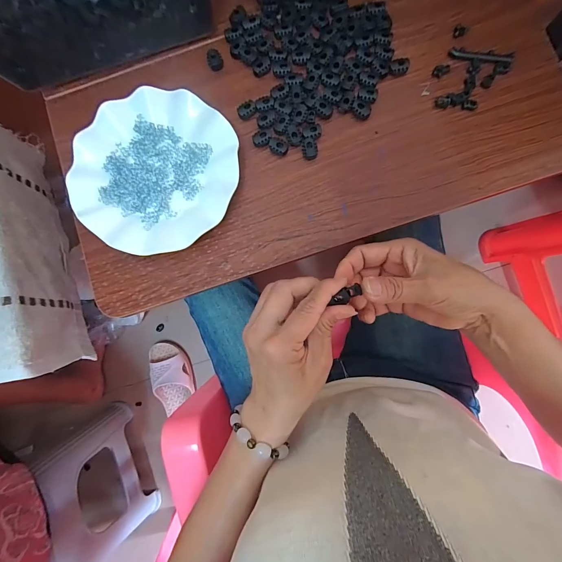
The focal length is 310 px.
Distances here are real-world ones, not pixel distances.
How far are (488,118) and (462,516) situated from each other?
14.84 inches

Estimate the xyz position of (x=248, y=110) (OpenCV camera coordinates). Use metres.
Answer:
(-0.038, -0.195, 0.351)

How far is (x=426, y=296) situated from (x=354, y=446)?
0.425 ft

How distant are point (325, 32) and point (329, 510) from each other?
1.512 feet

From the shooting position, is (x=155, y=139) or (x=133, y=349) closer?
(x=155, y=139)

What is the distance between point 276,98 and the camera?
34.9 centimetres

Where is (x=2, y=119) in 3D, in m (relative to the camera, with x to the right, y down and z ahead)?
(-0.416, -0.240, 0.457)

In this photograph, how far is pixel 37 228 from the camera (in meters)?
0.462

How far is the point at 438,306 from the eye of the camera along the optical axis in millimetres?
244

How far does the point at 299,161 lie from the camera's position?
1.151 ft

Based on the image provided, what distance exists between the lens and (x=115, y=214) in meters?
0.342

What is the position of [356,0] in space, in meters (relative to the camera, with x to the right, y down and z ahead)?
(0.088, -0.327, 0.357)

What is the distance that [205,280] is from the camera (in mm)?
348

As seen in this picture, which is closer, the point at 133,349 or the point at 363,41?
the point at 363,41

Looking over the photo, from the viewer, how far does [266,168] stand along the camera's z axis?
353mm

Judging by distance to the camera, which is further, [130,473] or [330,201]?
[130,473]

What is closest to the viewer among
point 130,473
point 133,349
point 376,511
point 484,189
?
point 376,511

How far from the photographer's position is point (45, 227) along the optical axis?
48.3 cm

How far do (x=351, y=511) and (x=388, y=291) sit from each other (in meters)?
0.151

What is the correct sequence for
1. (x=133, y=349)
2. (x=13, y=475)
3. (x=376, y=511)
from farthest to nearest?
(x=133, y=349) > (x=13, y=475) > (x=376, y=511)

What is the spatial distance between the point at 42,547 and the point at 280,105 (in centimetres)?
72.2

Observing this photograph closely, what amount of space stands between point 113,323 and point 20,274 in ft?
1.458

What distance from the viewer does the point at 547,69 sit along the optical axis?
0.337 m
